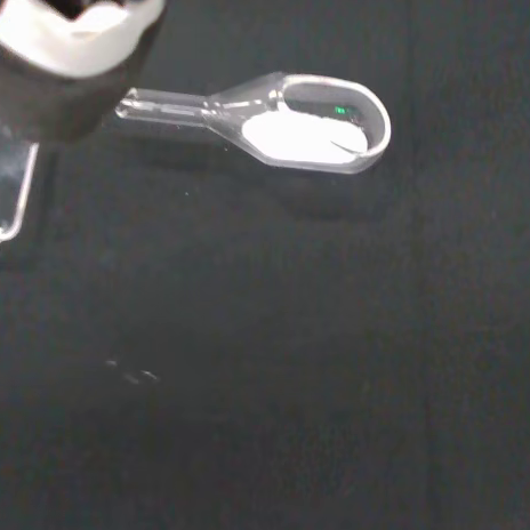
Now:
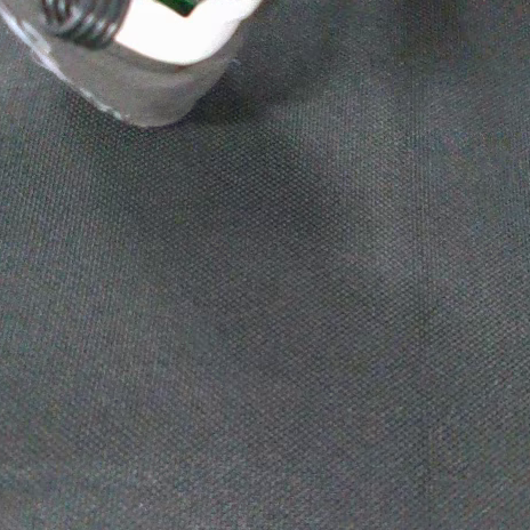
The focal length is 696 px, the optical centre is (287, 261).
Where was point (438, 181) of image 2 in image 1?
[431, 230]
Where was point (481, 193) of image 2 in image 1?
[451, 235]
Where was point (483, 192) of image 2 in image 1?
[453, 235]
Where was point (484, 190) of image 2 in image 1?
[453, 234]
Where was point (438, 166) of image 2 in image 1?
[431, 223]
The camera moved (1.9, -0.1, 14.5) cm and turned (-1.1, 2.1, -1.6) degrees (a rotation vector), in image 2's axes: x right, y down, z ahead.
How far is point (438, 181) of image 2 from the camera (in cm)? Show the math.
Match in image 1: (431, 230)
Lens distortion: small
Corrected for the turn = (431, 230) rotated by (1.1, -2.1, 1.6) degrees = (406, 221)
Disparity in y = 221 - 181 = 40 px
Pixels from centre = 221 - 261 = -40 px
Depth = (focal length * move down - pixels from centre * move ahead) / disparity = (696 * (-0.1) - (-40) * 14.5) / 40 = (-69.6 - (-580)) / 40 = 510.4 / 40 = 12.8 cm
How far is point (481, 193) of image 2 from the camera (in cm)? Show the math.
Match in image 1: (451, 235)
Lens distortion: small
Corrected for the turn = (451, 235) rotated by (1.1, -2.1, 1.6) degrees = (425, 226)
Disparity in x = 425 - 481 = -56 px
Pixels from centre = 425 - 287 = 138 px
Depth = (focal length * move right - pixels from centre * move ahead) / disparity = (696 * 1.9 - 138 * 14.5) / (-56) = (1322.4 - 2001) / (-56) = -678.6 / (-56) = 12.1 cm
